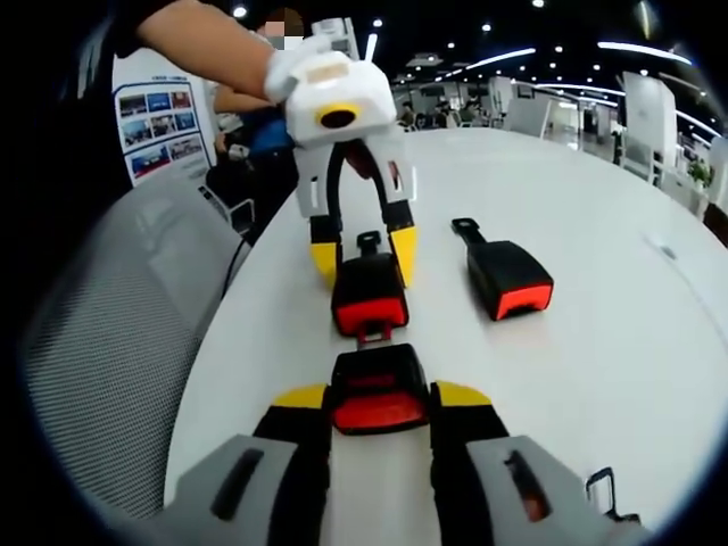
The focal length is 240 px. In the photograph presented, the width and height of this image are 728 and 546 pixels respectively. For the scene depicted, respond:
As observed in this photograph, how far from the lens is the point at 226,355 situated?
0.172m

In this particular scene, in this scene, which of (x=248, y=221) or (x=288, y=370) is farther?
(x=248, y=221)

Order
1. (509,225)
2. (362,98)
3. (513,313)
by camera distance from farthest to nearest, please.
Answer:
(509,225)
(513,313)
(362,98)

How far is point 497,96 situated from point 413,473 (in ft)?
22.025

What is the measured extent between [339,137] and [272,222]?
0.305 m

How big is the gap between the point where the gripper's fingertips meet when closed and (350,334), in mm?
50

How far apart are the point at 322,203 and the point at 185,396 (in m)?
0.205

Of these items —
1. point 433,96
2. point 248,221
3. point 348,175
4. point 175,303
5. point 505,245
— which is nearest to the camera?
point 505,245

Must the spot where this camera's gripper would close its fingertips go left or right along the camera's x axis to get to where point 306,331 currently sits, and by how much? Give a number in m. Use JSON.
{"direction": "left", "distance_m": 0.057}

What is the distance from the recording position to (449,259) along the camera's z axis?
0.719ft

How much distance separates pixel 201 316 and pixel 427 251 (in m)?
0.267

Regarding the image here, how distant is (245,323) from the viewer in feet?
0.660

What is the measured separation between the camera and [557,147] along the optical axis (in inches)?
27.74

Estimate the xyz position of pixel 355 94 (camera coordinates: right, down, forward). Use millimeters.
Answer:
(-11, -111, 114)

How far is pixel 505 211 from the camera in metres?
0.280

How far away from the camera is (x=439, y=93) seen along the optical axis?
15.288 feet

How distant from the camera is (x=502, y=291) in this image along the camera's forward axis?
137 mm

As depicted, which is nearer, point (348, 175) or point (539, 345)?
point (539, 345)

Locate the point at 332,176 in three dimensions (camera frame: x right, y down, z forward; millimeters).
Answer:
(-34, -84, 185)

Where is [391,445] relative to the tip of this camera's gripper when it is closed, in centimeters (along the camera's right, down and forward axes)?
(0.6, 2.6, -2.2)

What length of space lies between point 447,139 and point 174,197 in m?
1.023

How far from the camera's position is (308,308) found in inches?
7.94

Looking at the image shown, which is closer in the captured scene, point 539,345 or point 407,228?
point 539,345

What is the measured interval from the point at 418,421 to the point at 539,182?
475 millimetres

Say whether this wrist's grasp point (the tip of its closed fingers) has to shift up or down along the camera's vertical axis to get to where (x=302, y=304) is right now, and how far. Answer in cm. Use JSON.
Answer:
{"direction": "up", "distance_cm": 3.8}

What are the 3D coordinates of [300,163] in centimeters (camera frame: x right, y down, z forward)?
(-5.7, -9.1, 16.9)

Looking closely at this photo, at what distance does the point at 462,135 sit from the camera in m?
0.964
